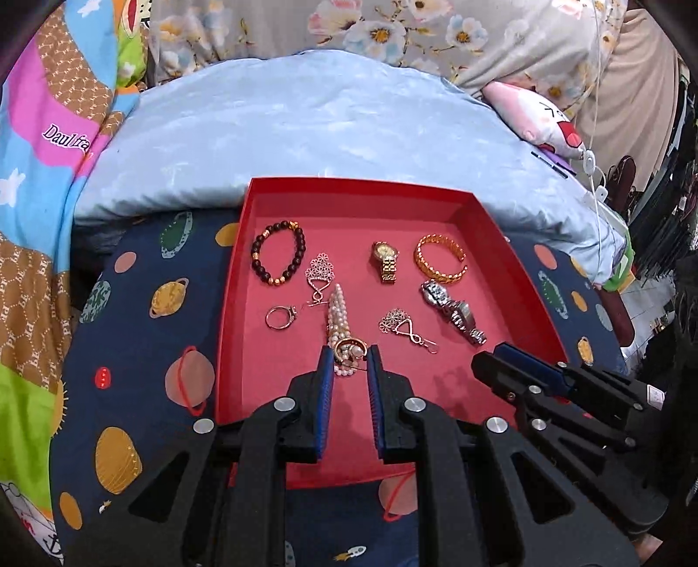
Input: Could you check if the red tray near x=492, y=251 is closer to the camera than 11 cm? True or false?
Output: False
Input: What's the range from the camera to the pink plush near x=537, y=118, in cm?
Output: 60.7 cm or so.
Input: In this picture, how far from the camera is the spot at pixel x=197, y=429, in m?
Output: Roughly 0.061 m from the viewpoint.
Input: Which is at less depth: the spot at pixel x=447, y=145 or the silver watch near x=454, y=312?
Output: The silver watch near x=454, y=312 is closest.
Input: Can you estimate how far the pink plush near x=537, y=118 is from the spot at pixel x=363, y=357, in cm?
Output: About 96.6 cm.
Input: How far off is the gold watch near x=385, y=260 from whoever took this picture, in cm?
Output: Looks like 23.2 cm.
